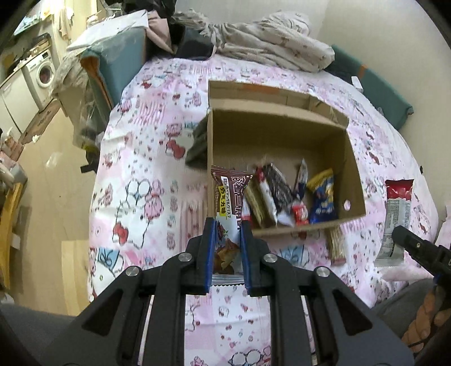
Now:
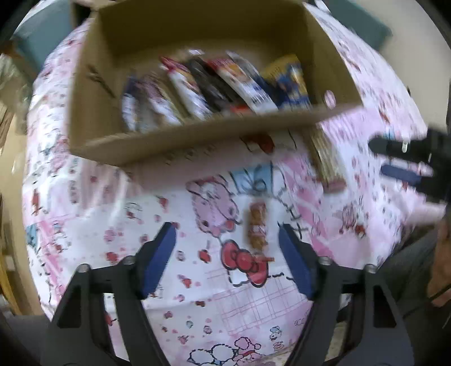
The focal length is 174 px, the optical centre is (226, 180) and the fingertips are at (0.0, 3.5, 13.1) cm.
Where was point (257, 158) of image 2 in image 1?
[296, 242]
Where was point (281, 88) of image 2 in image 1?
[317, 196]
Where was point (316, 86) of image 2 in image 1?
[340, 195]
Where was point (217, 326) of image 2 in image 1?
[257, 336]
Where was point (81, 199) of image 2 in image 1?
[177, 247]
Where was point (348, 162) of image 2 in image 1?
[351, 246]
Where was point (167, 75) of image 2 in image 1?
[259, 185]
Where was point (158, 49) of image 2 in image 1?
[245, 148]
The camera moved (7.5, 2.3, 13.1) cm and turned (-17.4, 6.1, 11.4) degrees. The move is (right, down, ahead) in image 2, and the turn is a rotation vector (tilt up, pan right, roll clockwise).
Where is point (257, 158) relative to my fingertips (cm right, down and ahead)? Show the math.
Match in image 1: (296, 242)
Lens distortion: too large to triangulate
Depth by eye ≈ 20.0 cm
Right of the camera = (x - centre x) · depth / focal length = (257 - 226) · 20.0 / 174 = 3.6 cm
Down from the camera = (y - centre y) · depth / focal length = (158 - 180) · 20.0 / 174 = -2.5 cm
From the fingertips = (right, down, depth) - fingertips = (3.6, -2.5, 20.0) - (0.0, 3.5, 13.1) = (3.6, -6.0, 6.9) cm
Between the fingers? no
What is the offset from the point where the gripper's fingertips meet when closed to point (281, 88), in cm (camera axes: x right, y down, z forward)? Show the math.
Match in image 1: (317, 196)
Lens distortion: too large to triangulate
Depth by eye ≈ 20.2 cm
Right of the camera ≈ 7.3 cm
Down from the camera ≈ -12.4 cm
From the fingertips = (right, down, depth) - fingertips = (7.3, -12.4, 20.2) - (0.0, 3.5, 13.1) = (7.3, -15.9, 7.1) cm
Between the fingers? no
